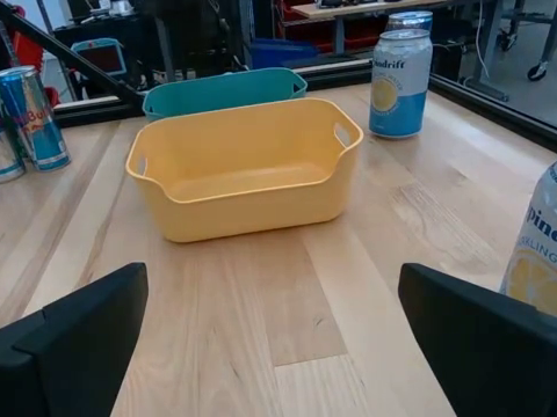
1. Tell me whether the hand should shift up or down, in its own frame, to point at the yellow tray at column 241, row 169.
down
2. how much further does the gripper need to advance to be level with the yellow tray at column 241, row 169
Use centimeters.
32.9 cm
